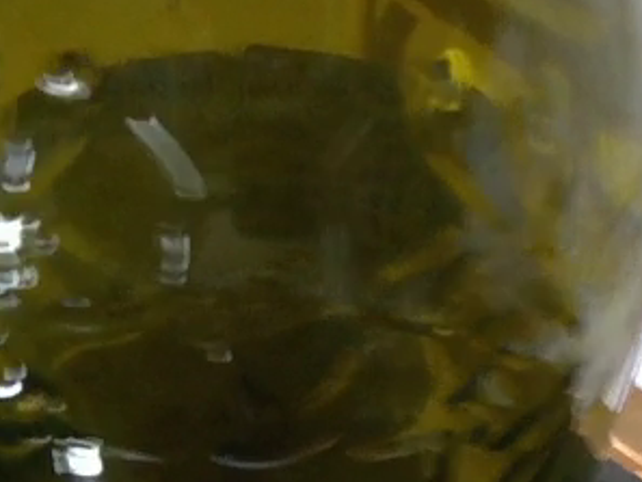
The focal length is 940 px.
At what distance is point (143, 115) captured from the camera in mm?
69

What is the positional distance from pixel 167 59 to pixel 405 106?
0.059ft

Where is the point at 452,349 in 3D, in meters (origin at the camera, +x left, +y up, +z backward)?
(-0.011, -0.009, -0.077)

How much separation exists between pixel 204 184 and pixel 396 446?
2.7 centimetres

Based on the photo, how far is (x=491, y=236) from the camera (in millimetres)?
76

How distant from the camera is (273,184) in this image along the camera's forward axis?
0.231 ft

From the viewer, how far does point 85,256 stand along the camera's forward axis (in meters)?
0.070

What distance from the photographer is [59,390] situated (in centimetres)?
7.4

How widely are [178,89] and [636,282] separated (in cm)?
4.8

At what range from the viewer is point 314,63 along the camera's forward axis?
2.78 inches

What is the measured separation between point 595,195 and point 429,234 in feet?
0.057

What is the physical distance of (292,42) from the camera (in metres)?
0.070

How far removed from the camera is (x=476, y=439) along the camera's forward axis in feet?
0.266

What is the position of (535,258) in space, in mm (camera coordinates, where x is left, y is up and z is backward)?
(-18, -2, -79)

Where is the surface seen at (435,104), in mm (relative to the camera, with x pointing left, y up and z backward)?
(-9, 10, -73)

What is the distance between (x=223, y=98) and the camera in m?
0.069
